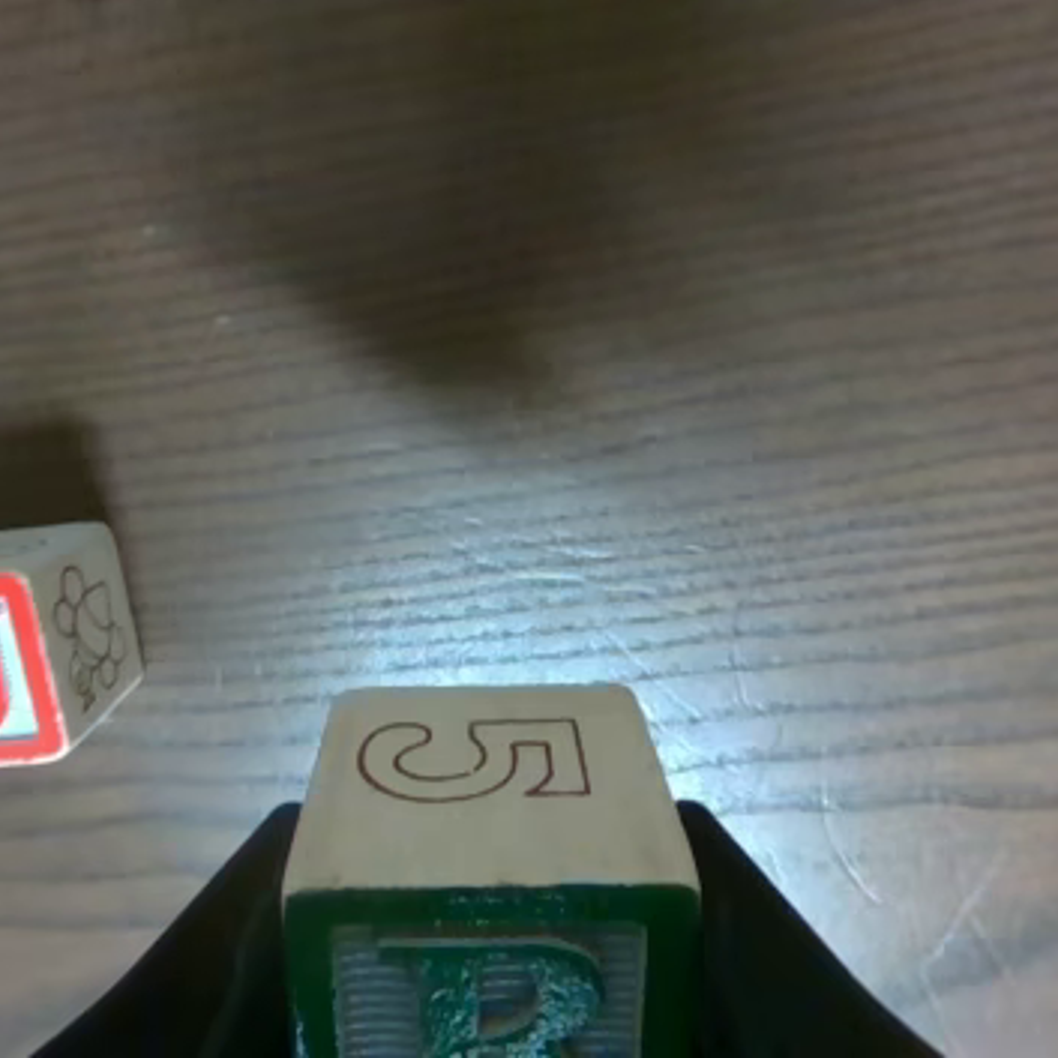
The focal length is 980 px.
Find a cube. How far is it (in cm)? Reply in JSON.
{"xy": [487, 867], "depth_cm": 7.1}
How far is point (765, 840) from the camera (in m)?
0.17
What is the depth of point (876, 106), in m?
0.14
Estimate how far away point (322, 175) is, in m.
0.15
